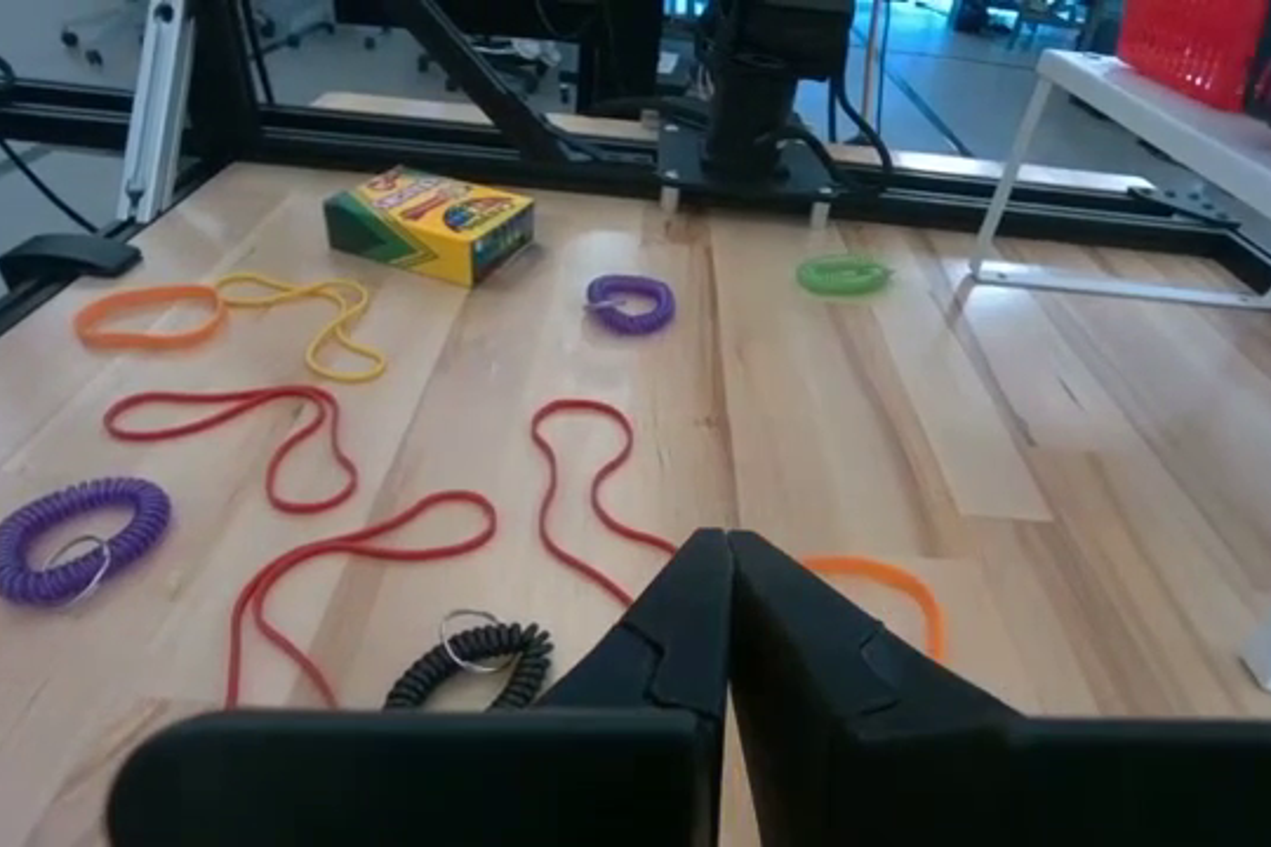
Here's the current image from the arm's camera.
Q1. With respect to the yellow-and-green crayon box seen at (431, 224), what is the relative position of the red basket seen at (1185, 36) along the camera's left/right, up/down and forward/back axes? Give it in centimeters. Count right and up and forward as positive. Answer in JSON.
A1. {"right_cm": 37.5, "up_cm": 7.4, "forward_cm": -6.1}

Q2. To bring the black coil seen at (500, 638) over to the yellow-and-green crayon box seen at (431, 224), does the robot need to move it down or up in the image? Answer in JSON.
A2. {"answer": "up"}

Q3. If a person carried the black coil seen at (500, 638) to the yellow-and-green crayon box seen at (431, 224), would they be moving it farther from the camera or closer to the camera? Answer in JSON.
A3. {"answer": "farther"}

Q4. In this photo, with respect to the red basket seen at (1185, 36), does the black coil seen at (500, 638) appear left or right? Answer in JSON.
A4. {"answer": "left"}

